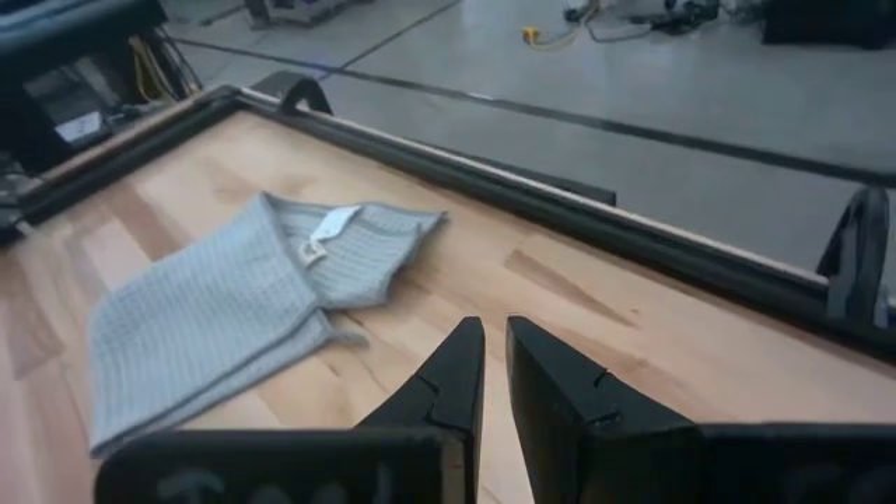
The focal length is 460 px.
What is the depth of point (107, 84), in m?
3.449
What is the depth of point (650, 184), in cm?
165.6
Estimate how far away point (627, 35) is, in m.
2.583
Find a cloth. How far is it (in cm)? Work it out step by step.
Position in the image: (216, 319)
Opposite edges: (93, 369), (421, 213)
Apparent size = √((421 - 93)² + (369 - 213)²) = 363 px
Physical size ≈ 28.2 cm
Distance = focal length · physical size / apparent size = 460 · 28.2 / 363 = 35.7 cm
